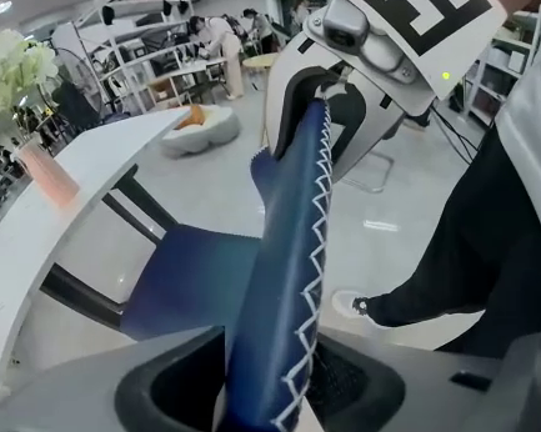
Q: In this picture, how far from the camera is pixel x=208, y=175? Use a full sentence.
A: The z-distance from the camera to pixel x=208, y=175 is 58.4 in.
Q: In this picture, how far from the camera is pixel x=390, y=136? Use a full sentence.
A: The z-distance from the camera to pixel x=390, y=136 is 35.2 in.
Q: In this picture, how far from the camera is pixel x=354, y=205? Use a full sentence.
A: The z-distance from the camera to pixel x=354, y=205 is 45.6 in.
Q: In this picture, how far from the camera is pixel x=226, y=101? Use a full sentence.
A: The z-distance from the camera to pixel x=226, y=101 is 104.4 in.
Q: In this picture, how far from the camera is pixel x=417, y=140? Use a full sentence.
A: The z-distance from the camera to pixel x=417, y=140 is 64.5 in.
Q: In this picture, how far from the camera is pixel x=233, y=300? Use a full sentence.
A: The z-distance from the camera to pixel x=233, y=300 is 16.9 in.
